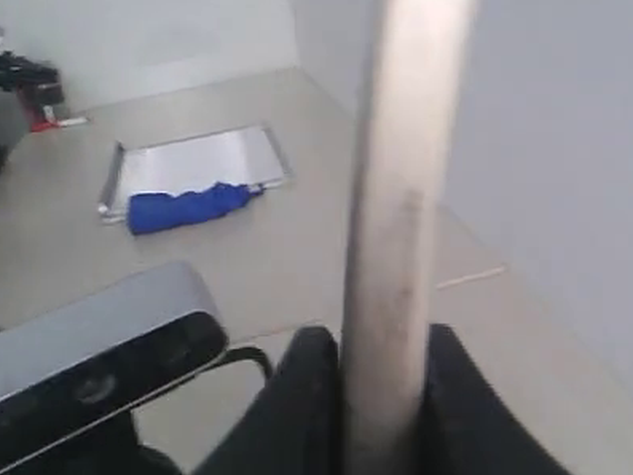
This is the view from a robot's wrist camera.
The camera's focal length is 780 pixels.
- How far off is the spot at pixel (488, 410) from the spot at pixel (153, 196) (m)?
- 1.133 metres
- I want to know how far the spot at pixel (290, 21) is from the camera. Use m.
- 1.893 metres
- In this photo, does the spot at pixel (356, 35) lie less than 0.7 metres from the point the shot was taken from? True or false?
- False
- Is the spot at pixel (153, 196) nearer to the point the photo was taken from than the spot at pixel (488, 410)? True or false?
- False
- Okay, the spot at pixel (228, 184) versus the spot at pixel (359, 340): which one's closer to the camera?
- The spot at pixel (359, 340)
